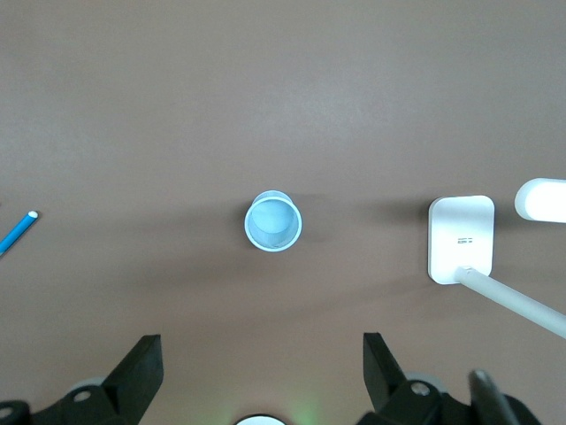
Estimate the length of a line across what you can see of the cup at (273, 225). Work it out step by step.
True size ≈ 9.4 cm
Edge pixels: (255, 198), (288, 246)
Apparent size = √((288 − 255)² + (246 − 198)²) = 58 px
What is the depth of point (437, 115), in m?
0.62
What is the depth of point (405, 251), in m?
0.66
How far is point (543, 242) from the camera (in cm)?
66.2
